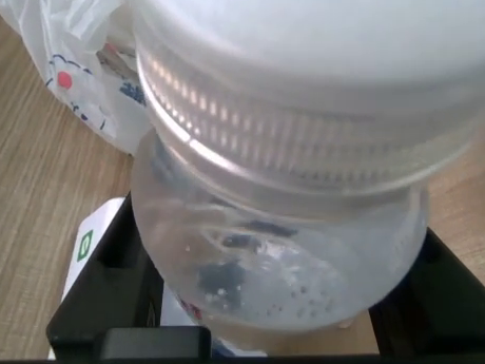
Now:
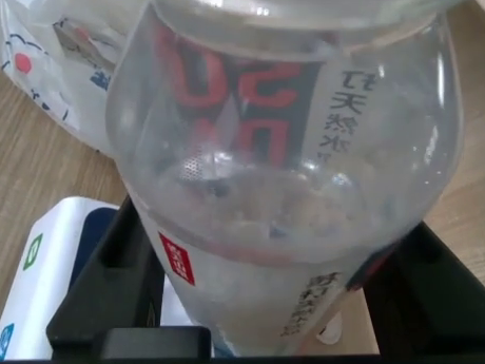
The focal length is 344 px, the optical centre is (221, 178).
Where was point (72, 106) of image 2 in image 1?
[109, 116]
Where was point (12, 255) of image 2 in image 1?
[65, 249]
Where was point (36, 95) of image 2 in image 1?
[76, 107]
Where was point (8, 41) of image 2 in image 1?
[51, 61]
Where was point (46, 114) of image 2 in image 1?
[85, 124]
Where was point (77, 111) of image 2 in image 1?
[114, 121]
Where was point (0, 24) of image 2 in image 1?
[43, 45]
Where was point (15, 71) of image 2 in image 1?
[57, 87]
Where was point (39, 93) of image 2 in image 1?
[78, 105]
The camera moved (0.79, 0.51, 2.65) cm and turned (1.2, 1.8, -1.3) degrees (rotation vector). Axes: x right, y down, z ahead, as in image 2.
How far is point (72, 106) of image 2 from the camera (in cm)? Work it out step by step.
Same point in image 1: (109, 116)
Lens distortion: small
With the camera's turn undone = (109, 116) rotated by (-1.2, -1.8, 1.3) degrees = (99, 120)
Shift in x = 99 - 72 = 27 px
Pixels from centre = 99 - 221 = -122 px
Depth = (focal length · move right - pixels from centre · move ahead) / shift = (344 · 0.79 - (-122) · 2.65) / 27 = (271.76 - (-323.3)) / 27 = 595.06 / 27 = 22.0 cm
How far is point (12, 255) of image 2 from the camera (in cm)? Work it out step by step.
Same point in image 1: (65, 249)
Lens distortion: small
With the camera's turn undone = (65, 249) rotated by (-1.2, -1.8, 1.3) degrees = (49, 254)
Shift in x = 49 - 12 = 37 px
Pixels from centre = 49 - 221 = -172 px
Depth = (focal length · move right - pixels from centre · move ahead) / shift = (344 · 0.79 - (-172) · 2.65) / 37 = (271.76 - (-455.8)) / 37 = 727.56 / 37 = 19.7 cm
